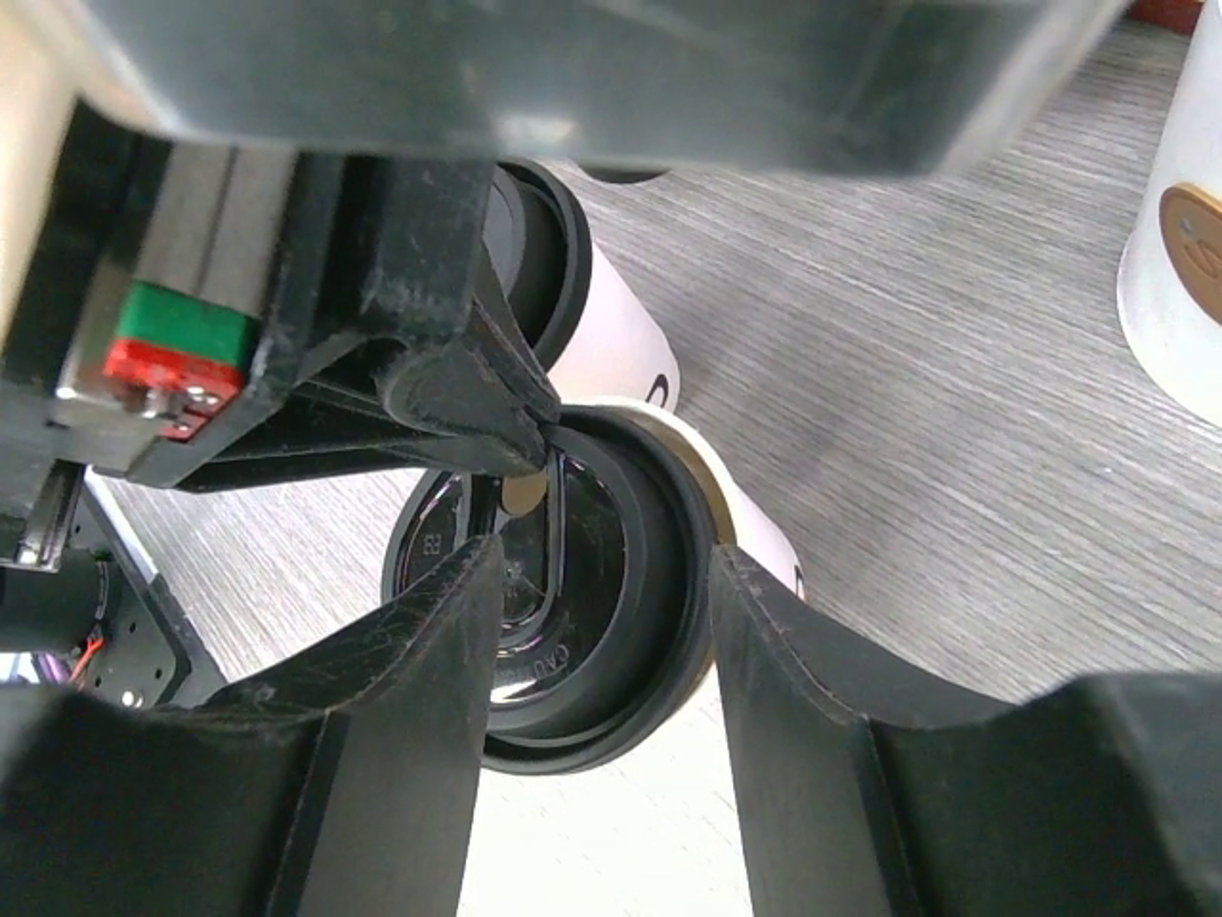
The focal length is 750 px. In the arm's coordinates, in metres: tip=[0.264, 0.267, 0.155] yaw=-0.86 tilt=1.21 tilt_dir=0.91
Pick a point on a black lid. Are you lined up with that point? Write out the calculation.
Black lid: at (604, 631)
Spot straight below the gripper: (622, 555)
Error right in the picture ≈ -0.004 m
Error up in the picture ≈ -0.016 m
Picture right, in the arm's axes = (cos(yaw), sin(yaw)) = (cos(-0.86), sin(-0.86)) = (0.652, -0.758)
Picture up, in the arm's axes = (-sin(yaw), cos(yaw)) = (0.758, 0.652)
Move = error right × picture right + error up × picture up = -0.004 × (0.652, -0.758) + (-0.016) × (0.758, 0.652) = (-0.015, -0.007) m
Target = tip + move = (0.264, 0.267) + (-0.015, -0.007) = (0.249, 0.260) m
Distance to move = √((-0.015)² + (-0.007)²) = 0.017 m
Lined up (within 0.02 m)? 0.017 < 0.02, so yes
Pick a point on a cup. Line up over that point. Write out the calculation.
Cup: at (1169, 285)
Spot straight below the gripper: (622, 555)
Error right in the picture ≈ 0.119 m
Error up in the picture ≈ 0.072 m
Picture right, in the arm's axes = (cos(yaw), sin(yaw)) = (cos(-0.86), sin(-0.86)) = (0.652, -0.758)
Picture up, in the arm's axes = (-sin(yaw), cos(yaw)) = (0.758, 0.652)
Move = error right × picture right + error up × picture up = 0.119 × (0.652, -0.758) + 0.072 × (0.758, 0.652) = (0.132, -0.043) m
Target = tip + move = (0.264, 0.267) + (0.132, -0.043) = (0.396, 0.224) m
Distance to move = √(0.132² + (-0.043)²) = 0.139 m
Lined up before moving (within 0.02 m)? 0.139 ≥ 0.02, so no
